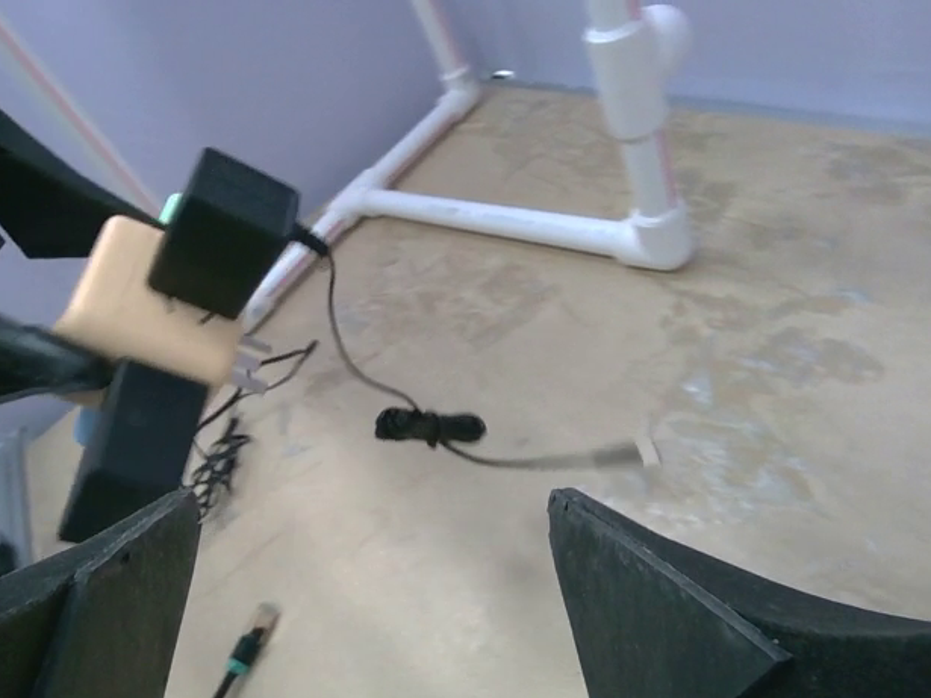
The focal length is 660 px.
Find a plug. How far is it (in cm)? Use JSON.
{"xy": [221, 233], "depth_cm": 21.0}
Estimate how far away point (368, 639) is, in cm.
38.1
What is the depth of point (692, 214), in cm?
48.3
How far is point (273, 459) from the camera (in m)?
0.528
